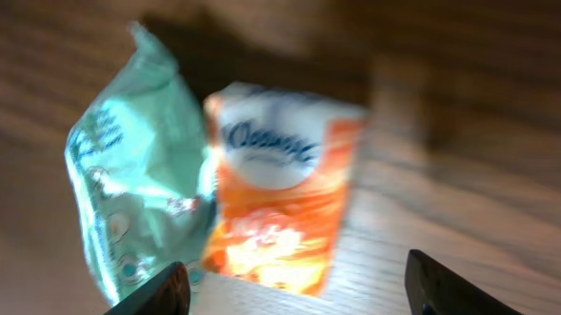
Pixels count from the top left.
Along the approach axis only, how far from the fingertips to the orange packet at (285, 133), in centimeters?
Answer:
Roughly 2.3 cm.
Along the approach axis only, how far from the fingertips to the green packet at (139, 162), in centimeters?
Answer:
Roughly 2.6 cm.
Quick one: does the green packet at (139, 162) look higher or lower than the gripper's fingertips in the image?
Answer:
The green packet at (139, 162) is higher in the image.
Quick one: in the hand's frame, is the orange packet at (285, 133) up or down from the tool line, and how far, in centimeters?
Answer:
Go 4.0 cm up.
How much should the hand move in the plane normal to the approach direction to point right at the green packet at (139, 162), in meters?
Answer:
Go 0.051 m to the left and 0.029 m up.
